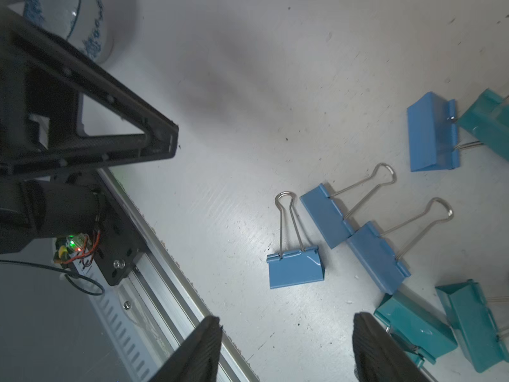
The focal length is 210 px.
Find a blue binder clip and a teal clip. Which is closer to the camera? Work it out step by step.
Blue binder clip: pixel (332, 223), depth ≈ 18.0 cm
Teal clip: pixel (400, 313), depth ≈ 16.0 cm
Comparison: 16.0 < 18.0
Answer: teal clip
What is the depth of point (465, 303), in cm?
15.1
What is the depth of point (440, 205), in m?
0.17
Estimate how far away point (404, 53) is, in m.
0.18
